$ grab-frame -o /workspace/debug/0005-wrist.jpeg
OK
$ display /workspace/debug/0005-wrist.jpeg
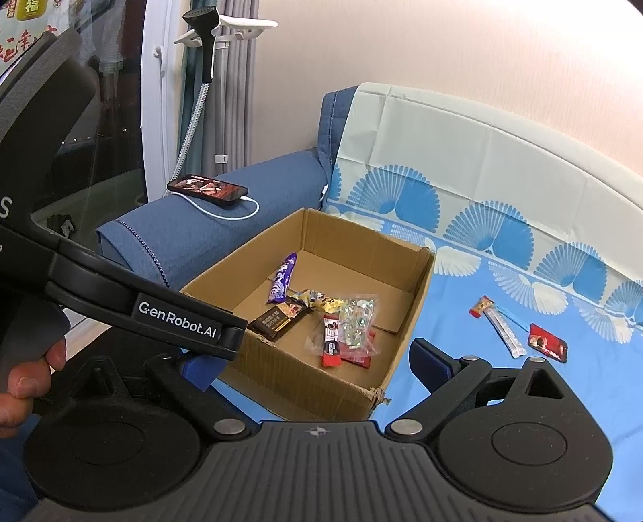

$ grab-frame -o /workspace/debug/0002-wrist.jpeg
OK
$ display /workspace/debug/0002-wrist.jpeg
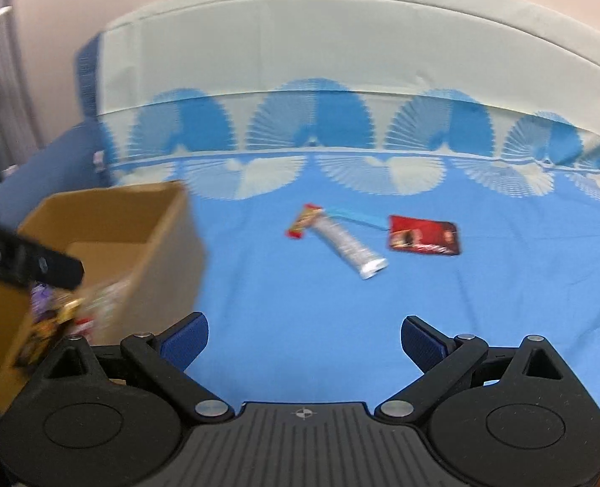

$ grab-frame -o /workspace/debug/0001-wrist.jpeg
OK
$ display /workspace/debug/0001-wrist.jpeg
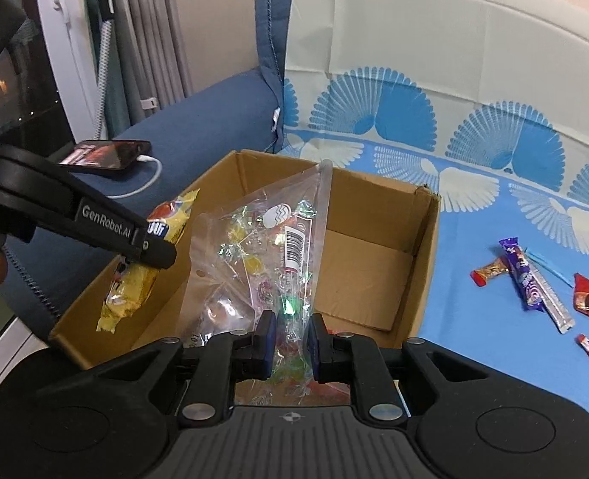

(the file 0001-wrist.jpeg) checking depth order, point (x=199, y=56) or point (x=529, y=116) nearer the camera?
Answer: That's point (x=529, y=116).
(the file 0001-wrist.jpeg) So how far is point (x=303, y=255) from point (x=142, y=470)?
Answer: It's about 13.0 cm.
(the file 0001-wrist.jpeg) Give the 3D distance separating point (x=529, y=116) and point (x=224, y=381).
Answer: They're about 68.8 cm apart.
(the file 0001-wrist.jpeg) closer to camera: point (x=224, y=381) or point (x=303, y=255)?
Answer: I'd say point (x=224, y=381).
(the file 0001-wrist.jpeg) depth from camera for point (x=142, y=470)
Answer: Around 3.7 cm.
